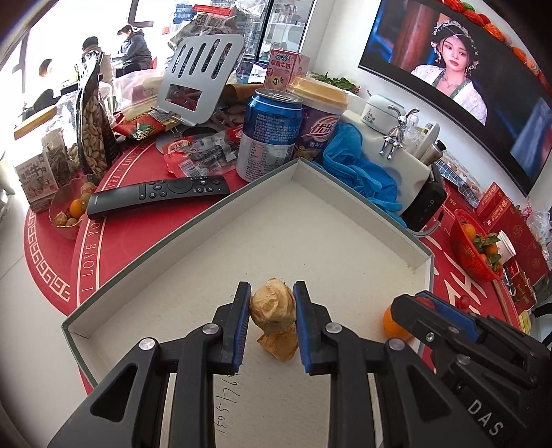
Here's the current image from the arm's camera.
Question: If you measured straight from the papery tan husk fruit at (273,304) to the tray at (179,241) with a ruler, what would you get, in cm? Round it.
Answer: It comes to 9 cm.

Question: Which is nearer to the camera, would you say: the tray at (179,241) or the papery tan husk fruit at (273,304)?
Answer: The papery tan husk fruit.

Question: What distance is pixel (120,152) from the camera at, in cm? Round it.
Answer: Around 26 cm.

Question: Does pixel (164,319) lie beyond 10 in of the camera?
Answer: No.

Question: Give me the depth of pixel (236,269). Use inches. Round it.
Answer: About 7 in.

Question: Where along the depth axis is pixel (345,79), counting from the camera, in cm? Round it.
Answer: Looks like 139 cm.

